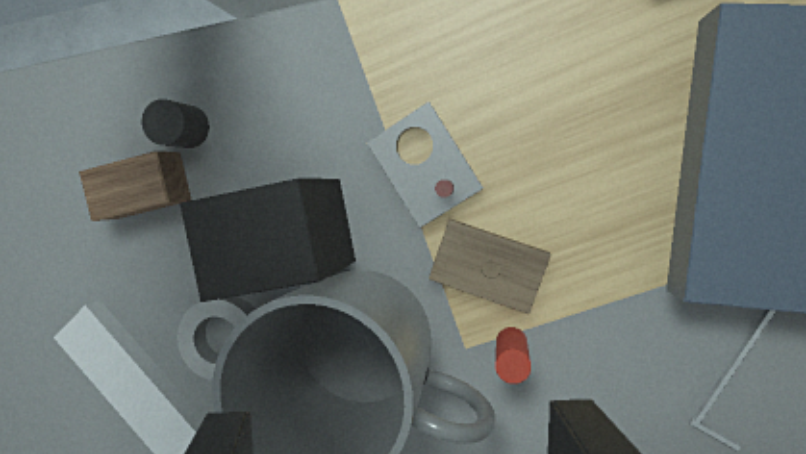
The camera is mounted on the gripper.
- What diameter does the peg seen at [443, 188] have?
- 1.1 centimetres
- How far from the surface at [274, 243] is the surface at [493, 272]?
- 14.4 centimetres
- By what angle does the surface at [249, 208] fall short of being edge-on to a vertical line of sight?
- 90°
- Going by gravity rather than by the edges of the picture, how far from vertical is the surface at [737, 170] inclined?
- 90°
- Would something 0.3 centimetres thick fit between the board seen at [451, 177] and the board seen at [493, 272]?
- yes
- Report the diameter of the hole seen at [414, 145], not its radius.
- 2.3 centimetres
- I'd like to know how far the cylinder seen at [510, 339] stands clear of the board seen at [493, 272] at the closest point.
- 1.2 centimetres
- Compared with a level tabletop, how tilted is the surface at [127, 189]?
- 0°
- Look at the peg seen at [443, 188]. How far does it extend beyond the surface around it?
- 1.2 centimetres
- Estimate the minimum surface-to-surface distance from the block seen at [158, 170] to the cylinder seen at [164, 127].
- 0.4 centimetres
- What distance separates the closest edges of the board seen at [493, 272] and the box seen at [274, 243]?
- 4.9 centimetres
